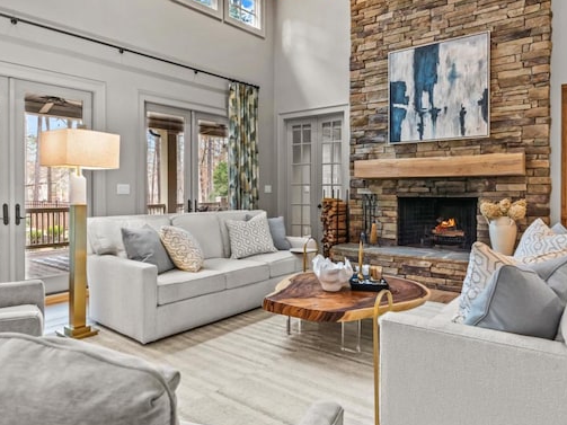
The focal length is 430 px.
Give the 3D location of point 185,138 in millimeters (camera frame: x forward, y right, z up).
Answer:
(5779, -1336, 1011)

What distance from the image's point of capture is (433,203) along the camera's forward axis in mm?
5556

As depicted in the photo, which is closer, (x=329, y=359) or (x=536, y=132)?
(x=329, y=359)

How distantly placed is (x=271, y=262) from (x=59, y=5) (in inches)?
133

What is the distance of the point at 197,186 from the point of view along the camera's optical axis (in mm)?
5932

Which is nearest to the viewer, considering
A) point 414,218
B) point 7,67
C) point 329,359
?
point 329,359

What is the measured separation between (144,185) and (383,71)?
338 centimetres

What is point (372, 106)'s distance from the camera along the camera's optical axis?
5744mm

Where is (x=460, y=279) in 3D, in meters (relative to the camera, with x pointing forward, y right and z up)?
(4.73, 1.91, -0.72)

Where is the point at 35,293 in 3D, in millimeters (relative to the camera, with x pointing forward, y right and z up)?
(2335, -1386, -453)

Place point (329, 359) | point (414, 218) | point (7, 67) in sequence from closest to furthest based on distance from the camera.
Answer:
point (329, 359) → point (7, 67) → point (414, 218)

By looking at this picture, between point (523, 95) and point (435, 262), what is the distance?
2020 millimetres

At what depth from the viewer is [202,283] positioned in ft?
11.3

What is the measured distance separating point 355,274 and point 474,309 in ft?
5.05

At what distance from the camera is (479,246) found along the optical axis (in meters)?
1.88

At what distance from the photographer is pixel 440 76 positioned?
5.20 meters

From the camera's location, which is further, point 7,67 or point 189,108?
point 189,108

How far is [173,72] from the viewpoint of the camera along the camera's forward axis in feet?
17.9

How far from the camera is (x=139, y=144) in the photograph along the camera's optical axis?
514cm

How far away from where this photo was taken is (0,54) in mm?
3877

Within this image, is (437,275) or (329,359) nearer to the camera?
(329,359)

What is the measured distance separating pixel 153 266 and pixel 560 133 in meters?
4.30

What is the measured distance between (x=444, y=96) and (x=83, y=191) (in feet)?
13.6
